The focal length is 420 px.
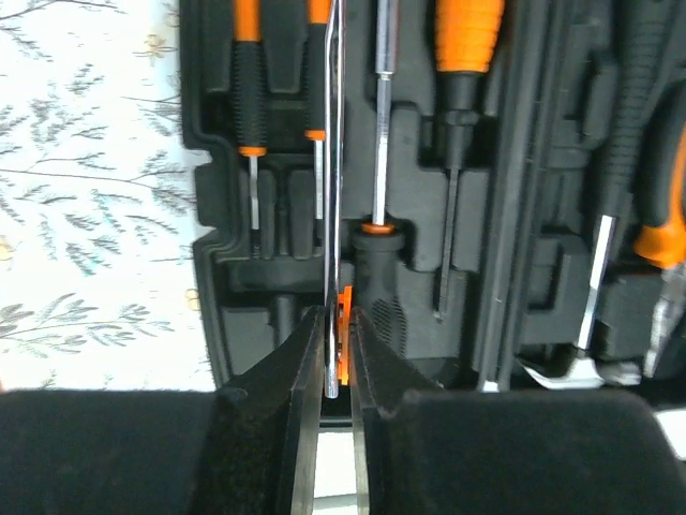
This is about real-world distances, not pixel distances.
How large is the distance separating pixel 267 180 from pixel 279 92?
0.038 metres

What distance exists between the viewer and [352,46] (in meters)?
0.174

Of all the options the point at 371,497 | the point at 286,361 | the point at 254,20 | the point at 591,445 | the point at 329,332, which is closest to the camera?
the point at 591,445

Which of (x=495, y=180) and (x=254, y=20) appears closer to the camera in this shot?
(x=254, y=20)

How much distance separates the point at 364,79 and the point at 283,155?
0.049 m

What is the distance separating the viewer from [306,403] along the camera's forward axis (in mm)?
76

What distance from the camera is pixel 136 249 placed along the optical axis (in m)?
0.217

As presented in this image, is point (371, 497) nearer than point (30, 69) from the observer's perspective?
Yes

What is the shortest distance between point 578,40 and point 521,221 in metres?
0.084

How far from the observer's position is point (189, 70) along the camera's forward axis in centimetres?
16.7

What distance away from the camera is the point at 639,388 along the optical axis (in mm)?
247

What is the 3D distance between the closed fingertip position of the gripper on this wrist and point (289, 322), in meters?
0.073

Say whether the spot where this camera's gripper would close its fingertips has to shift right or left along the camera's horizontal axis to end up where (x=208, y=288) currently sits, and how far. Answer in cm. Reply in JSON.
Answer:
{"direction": "left", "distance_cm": 6.0}

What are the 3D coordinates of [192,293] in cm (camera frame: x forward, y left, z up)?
(22.8, 8.3, -1.7)

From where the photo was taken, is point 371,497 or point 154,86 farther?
point 154,86

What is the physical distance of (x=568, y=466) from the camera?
30 millimetres

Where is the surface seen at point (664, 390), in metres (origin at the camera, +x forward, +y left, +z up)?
(0.247, -0.192, -0.077)

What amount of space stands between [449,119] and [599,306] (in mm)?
135

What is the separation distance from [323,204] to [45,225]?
0.470ft

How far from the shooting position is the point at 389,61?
176mm

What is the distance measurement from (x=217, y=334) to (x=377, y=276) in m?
0.084

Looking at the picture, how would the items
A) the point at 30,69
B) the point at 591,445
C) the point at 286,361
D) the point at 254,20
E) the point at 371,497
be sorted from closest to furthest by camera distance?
the point at 591,445
the point at 371,497
the point at 286,361
the point at 254,20
the point at 30,69

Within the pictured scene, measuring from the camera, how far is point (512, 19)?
0.173 meters

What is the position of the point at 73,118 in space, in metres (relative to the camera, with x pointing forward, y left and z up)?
(0.195, 0.129, 0.068)

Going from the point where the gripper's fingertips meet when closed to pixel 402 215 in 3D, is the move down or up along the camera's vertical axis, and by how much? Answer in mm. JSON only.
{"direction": "up", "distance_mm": 41}

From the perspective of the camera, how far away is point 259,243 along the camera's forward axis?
19.8 centimetres

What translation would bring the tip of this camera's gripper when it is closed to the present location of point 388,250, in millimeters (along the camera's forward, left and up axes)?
(47, -24, 24)
